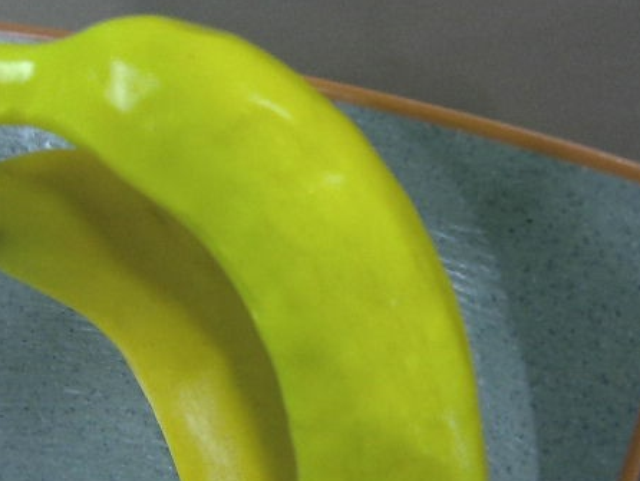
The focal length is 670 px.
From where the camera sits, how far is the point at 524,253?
6.50 inches

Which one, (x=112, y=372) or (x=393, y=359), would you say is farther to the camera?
(x=112, y=372)

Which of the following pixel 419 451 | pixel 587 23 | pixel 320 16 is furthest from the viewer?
pixel 320 16

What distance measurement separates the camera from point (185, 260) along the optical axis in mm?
163

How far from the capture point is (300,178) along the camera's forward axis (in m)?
0.114

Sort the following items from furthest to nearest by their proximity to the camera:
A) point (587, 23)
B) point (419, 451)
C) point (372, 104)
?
point (587, 23) → point (372, 104) → point (419, 451)

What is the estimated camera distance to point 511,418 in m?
0.181

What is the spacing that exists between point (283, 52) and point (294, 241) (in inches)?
4.98

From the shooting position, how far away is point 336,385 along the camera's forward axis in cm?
11.5

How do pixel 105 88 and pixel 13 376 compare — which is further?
pixel 13 376

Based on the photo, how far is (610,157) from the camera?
146mm

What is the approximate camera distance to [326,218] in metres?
0.114

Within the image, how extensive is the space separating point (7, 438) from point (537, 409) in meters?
0.167

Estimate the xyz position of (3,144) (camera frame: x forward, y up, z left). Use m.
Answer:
(0.194, 0.028, 0.091)

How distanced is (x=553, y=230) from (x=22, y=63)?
123mm

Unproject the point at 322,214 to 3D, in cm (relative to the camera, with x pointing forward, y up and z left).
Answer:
(11.4, 0.4, 0.0)

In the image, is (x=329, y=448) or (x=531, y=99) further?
(x=531, y=99)

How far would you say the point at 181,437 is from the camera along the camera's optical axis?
187 mm

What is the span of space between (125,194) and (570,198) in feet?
0.339

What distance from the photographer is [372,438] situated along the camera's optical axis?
11.3 cm

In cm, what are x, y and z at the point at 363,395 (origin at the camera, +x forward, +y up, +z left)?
(11.4, -2.6, -0.7)

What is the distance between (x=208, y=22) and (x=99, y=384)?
0.127 meters

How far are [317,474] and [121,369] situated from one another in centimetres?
12.0
